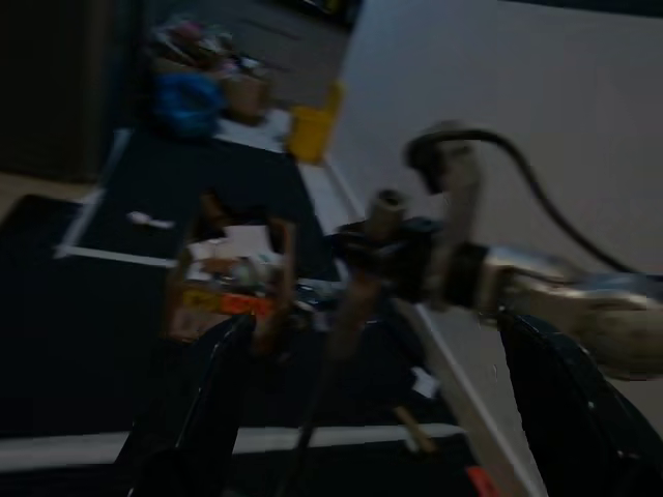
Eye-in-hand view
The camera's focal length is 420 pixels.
Work out how far pixel 277,266 is from the camera's viewpoint. I need it in cm.
=> 124.8
Estimate the camera's range to pixel 606,439. I need it in cm.
=> 6.8
Say the depth of pixel 232,285. I need it in cm.
=> 111.1
what depth is pixel 443,136 at
I need it in cm.
=> 28.0
Give the depth of pixel 581,380 relative to the camera. I need it in cm.
=> 7.9
